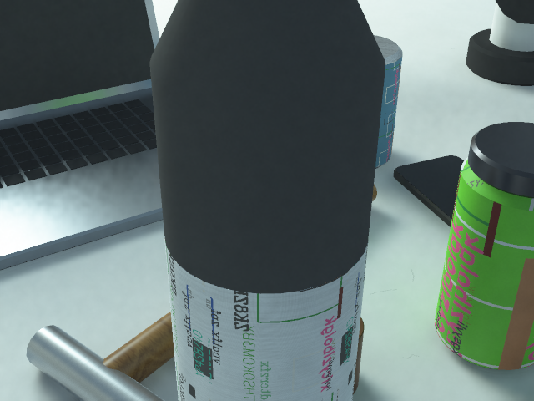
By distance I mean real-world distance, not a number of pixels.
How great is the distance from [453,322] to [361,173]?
218mm

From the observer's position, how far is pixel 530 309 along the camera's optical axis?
0.42m

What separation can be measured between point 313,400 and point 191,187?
11.6cm

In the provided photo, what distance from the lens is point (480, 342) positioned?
43.7 cm

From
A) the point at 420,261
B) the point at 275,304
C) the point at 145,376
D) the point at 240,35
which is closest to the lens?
the point at 240,35

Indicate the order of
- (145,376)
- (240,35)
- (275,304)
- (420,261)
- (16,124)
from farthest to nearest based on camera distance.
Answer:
(16,124) → (420,261) → (145,376) → (275,304) → (240,35)

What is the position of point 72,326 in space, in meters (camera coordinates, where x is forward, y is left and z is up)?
(0.482, 0.132, -0.085)

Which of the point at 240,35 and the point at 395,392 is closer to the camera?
the point at 240,35

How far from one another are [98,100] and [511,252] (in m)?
0.51

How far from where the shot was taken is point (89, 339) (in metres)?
0.47

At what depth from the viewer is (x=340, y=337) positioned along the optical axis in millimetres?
301

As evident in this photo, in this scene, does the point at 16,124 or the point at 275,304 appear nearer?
the point at 275,304

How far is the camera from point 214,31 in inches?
9.17

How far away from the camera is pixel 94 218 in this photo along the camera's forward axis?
0.57 m

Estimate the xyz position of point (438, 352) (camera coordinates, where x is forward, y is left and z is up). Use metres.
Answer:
(0.464, -0.112, -0.099)

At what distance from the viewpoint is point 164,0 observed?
1118mm

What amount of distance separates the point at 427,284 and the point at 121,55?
0.43 m

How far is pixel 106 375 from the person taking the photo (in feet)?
1.34

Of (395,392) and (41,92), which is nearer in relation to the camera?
(395,392)

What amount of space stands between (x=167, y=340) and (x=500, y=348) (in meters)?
0.20

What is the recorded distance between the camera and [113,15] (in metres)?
0.76

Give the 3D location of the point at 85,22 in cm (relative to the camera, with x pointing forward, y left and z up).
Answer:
(74.9, 19.1, 18.7)

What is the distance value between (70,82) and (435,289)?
1.465 ft
